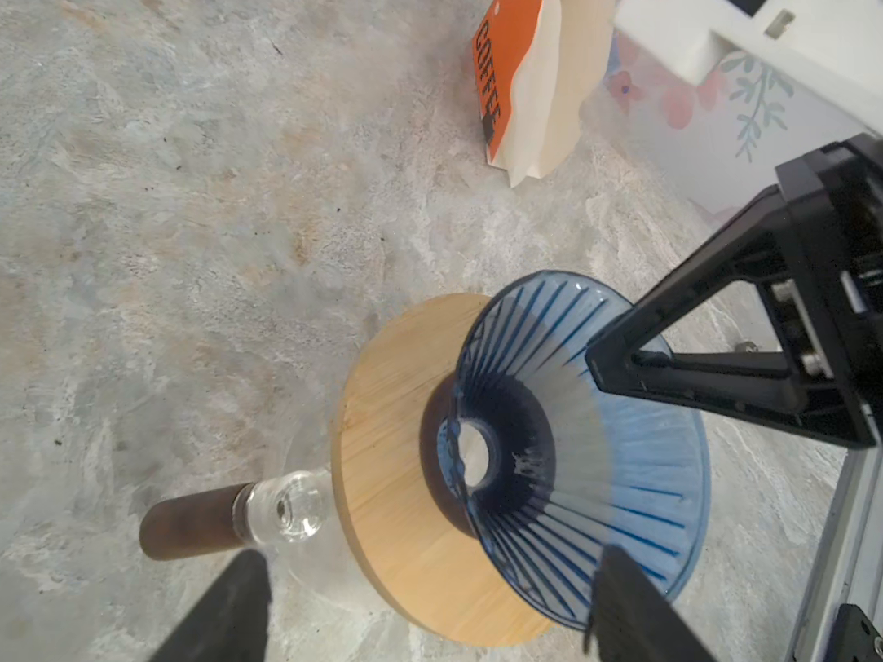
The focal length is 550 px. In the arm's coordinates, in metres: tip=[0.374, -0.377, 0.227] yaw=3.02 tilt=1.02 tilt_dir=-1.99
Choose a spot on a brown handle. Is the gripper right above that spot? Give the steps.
Brown handle: pixel (187, 526)
Where the gripper would land: (240, 578)
Gap right in the picture: about -0.031 m
Gap up in the picture: about 0.016 m
Picture right, in the arm's axes = (cos(yaw), sin(yaw)) = (cos(3.02), sin(3.02)) = (-0.993, 0.121)
Picture up, in the arm's axes = (-sin(yaw), cos(yaw)) = (-0.121, -0.993)
Move = gap right * picture right + gap up * picture up = -0.031 * (-0.993, 0.121) + 0.016 * (-0.121, -0.993) = (0.029, -0.020) m
Target = tip + move = (0.374, -0.377) + (0.029, -0.020) = (0.403, -0.397) m
Distance to move = sqrt(0.029^2 + (-0.020)^2) = 0.035 m
Lined up (within 0.02 m)? 0.035 >= 0.02, so no
